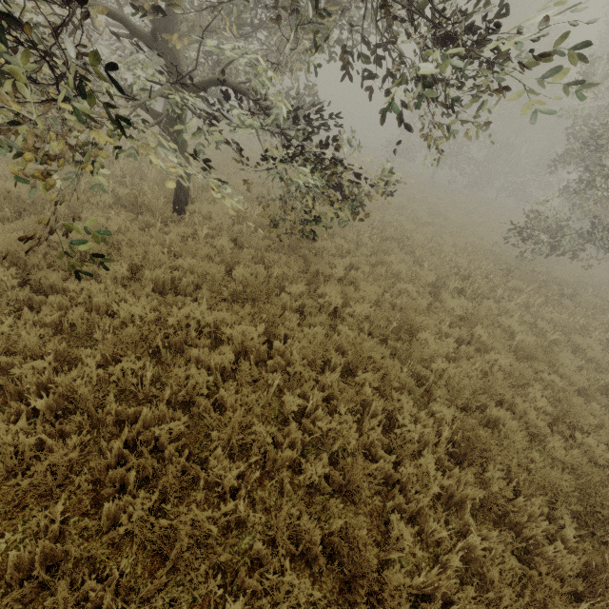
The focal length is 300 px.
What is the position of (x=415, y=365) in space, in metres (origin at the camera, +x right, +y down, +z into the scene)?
(2.11, 1.17, 5.79)

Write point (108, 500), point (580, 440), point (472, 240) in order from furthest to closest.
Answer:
1. point (472, 240)
2. point (580, 440)
3. point (108, 500)

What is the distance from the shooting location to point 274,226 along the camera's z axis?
7.29 m

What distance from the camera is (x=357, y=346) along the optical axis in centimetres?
524

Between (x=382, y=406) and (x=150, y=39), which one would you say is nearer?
(x=382, y=406)

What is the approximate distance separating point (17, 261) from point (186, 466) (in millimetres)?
4490

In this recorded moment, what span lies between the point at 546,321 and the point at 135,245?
37.8 feet

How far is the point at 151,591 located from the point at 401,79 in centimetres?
513

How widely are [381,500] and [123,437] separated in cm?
309

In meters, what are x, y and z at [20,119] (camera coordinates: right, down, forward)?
(-2.66, -1.73, 2.85)

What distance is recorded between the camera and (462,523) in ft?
12.2

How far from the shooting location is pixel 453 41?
4.05m

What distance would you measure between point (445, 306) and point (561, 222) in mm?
8709

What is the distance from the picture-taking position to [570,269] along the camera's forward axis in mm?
17094

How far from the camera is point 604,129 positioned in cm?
982

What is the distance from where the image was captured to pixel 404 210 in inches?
642

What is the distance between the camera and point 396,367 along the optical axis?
489 cm

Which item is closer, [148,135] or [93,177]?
[148,135]

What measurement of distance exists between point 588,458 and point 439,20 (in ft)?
22.5

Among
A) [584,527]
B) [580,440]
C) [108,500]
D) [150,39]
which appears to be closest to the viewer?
[108,500]

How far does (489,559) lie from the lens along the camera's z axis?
3.27 meters

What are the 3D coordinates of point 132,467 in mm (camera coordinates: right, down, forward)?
(-1865, 1772, 3307)

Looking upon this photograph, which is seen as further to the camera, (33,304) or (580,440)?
(580,440)
